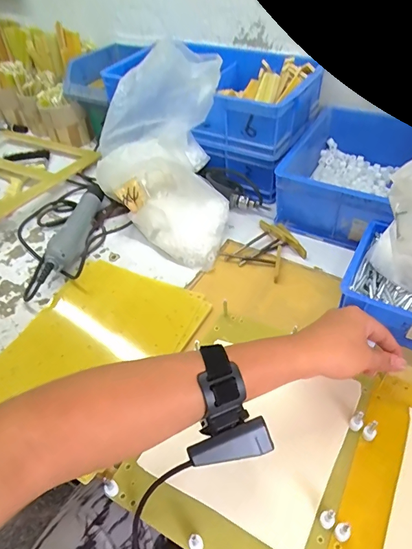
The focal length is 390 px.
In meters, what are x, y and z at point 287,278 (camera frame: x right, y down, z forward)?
(0.114, 0.006, 0.541)

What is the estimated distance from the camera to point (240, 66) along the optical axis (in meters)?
0.744

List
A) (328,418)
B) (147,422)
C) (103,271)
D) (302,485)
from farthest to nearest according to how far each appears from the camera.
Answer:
(103,271) → (328,418) → (302,485) → (147,422)

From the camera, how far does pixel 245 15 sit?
26.47 inches

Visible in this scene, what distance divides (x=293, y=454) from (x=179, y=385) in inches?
5.72

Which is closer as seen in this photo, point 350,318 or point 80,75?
point 350,318

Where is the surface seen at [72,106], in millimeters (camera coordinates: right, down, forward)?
(-275, -345, 799)

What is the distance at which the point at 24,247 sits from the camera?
628mm

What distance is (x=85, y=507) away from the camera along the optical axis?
0.486 m

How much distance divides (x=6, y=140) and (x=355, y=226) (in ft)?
2.627

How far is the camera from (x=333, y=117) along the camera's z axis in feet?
2.272

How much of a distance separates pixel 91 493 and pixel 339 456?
326 millimetres

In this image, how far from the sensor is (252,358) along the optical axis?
33.0 cm

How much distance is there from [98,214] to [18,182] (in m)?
0.235

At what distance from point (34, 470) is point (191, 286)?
32.4 cm

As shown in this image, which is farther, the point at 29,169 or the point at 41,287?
the point at 29,169

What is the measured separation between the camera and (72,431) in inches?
11.02

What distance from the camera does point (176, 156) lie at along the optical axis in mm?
569

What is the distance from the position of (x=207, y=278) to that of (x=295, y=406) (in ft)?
0.736

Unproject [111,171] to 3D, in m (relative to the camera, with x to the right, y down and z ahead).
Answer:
(-0.143, -0.155, 0.585)

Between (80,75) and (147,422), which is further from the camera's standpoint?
(80,75)

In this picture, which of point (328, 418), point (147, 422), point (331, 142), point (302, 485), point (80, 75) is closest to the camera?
point (147, 422)

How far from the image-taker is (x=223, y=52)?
0.718 metres
